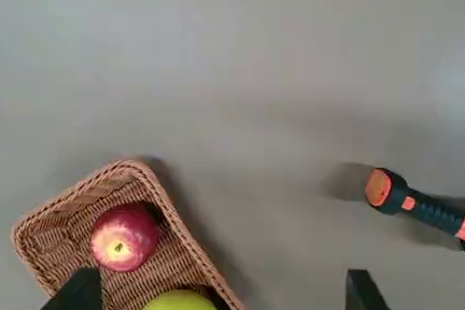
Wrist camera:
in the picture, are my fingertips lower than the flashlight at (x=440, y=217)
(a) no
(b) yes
b

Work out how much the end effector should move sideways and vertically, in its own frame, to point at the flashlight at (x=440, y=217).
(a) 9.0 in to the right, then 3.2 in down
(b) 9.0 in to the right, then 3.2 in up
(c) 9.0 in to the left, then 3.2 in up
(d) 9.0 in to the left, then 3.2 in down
a

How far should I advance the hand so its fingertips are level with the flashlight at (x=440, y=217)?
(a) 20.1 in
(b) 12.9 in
b

